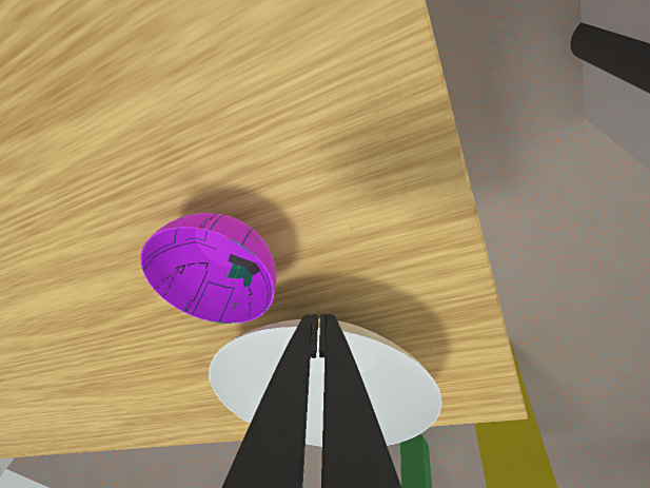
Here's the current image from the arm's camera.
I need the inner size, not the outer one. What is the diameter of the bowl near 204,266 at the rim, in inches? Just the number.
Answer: 3.7
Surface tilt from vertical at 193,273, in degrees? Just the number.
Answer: 34
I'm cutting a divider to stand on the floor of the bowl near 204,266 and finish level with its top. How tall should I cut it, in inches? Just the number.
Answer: 1.6
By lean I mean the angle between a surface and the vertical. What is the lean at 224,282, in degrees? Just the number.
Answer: 38
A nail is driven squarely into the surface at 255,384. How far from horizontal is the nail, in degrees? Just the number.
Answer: 49
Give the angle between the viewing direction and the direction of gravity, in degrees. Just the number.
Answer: 40
